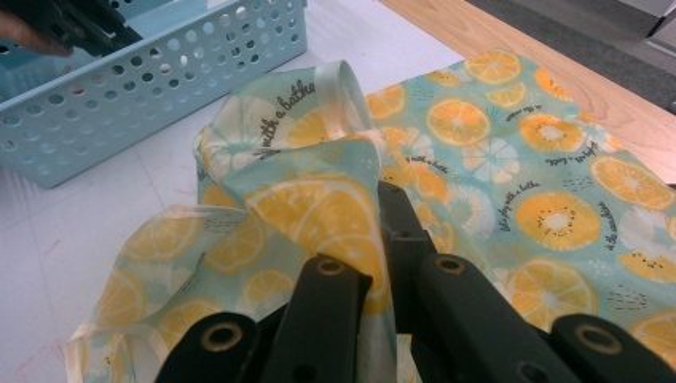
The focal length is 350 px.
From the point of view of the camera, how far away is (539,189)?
244 millimetres

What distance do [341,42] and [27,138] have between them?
0.908 ft

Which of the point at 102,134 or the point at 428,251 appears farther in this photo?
the point at 102,134

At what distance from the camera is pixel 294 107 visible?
16.6 centimetres

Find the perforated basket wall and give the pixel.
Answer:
(160,88)

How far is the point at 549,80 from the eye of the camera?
0.296 metres

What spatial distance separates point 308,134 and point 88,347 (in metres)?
0.179

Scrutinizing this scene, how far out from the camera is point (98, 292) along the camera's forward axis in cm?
23.8

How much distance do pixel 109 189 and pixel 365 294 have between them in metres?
0.286

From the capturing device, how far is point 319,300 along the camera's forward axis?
2.46 inches

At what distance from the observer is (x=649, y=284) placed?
195 millimetres

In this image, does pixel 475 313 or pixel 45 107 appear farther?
pixel 45 107

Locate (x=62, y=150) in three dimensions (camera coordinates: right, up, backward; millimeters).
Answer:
(-213, 31, -267)

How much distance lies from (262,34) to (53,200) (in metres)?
0.222

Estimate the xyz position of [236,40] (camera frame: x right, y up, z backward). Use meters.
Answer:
(-0.085, 0.127, -0.292)

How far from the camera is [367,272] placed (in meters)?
0.075

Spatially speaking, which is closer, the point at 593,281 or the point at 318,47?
the point at 593,281

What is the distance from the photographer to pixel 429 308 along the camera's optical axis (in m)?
0.066
